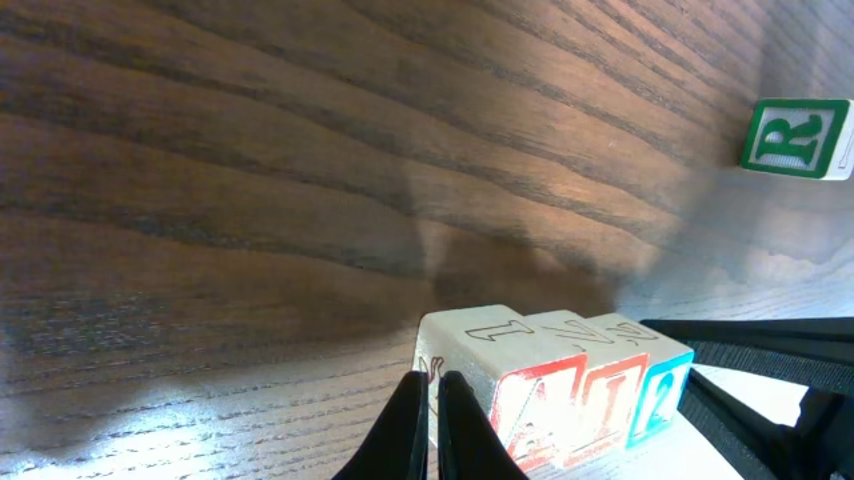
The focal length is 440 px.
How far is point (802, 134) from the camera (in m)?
0.165
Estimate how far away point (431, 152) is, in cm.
9.9
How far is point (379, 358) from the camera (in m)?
0.107
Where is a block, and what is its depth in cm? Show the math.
Location: (798, 140)
Opposite edges: (796, 177), (799, 99)
Size in the image = √((799 - 796)² + (177 - 99)²) = 78 px
Physical size ≈ 3.0 cm
Distance from the camera = focal length · physical size / size in the image = 440 · 3.0 / 78 = 16.9 cm
